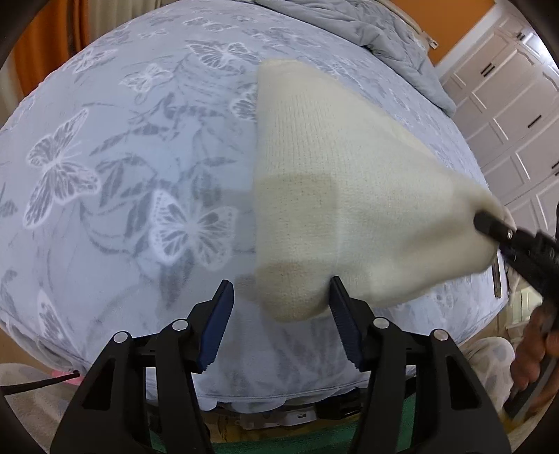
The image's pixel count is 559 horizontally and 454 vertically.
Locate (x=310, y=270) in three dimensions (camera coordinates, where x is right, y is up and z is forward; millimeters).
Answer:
(18, -23, 117)

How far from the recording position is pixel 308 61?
353 mm

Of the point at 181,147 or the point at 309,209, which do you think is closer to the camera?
the point at 309,209

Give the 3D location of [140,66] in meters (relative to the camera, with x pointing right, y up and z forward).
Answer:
(-0.191, 0.223, 0.188)

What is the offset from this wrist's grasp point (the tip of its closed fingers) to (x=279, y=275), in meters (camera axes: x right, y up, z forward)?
(0.001, 0.009, -0.014)

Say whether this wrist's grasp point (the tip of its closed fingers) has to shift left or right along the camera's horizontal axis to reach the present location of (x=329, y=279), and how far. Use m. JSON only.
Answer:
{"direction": "right", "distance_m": 0.030}

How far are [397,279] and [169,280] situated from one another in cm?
16.1

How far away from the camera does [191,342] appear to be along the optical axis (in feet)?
0.219

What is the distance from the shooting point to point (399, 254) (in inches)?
5.37

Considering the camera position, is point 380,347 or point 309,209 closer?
point 380,347

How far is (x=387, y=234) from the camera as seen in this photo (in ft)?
0.424

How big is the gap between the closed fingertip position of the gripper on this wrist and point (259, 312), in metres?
0.032

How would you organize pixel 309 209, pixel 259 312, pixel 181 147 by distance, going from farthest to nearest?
1. pixel 181 147
2. pixel 259 312
3. pixel 309 209

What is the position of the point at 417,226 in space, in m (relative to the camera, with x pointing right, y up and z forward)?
(0.099, 0.001, 0.132)

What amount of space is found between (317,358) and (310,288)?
3.04 inches

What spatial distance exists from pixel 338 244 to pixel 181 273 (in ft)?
0.341

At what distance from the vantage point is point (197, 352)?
63mm

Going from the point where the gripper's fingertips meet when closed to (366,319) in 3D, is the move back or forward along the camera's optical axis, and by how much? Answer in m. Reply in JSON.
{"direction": "back", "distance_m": 0.052}

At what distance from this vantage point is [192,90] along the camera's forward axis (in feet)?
0.657

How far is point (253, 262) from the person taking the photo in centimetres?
15.8

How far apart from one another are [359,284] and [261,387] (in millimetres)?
105

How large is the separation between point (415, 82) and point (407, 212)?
1197 mm

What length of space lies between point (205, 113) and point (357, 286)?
21.1 cm

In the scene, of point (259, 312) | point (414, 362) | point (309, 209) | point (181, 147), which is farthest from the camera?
point (181, 147)

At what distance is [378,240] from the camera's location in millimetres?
129

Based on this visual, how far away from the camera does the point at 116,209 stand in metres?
0.130

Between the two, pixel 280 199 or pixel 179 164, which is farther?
pixel 179 164
